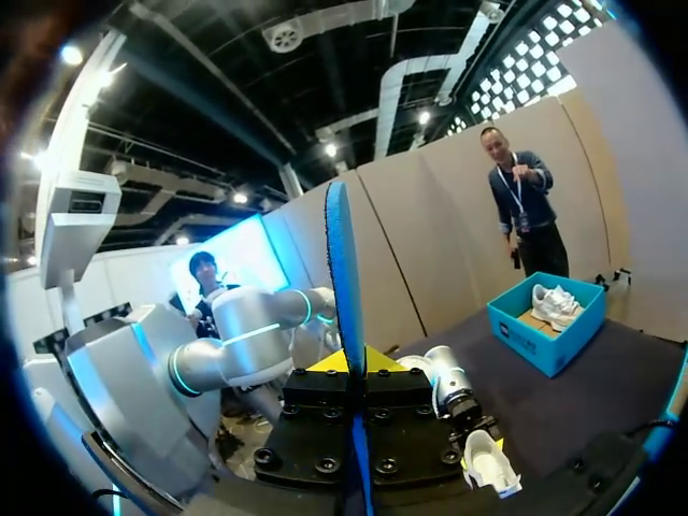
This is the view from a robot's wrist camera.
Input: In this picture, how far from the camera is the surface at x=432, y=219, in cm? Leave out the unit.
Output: 191.4
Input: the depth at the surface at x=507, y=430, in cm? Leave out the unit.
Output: 34.6
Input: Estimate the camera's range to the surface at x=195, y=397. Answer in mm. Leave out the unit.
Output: 351
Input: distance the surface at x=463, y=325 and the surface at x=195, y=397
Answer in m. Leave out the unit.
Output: 1.042
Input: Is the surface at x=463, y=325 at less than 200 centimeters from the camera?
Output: Yep.
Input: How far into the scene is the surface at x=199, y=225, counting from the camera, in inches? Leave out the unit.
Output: 182.0
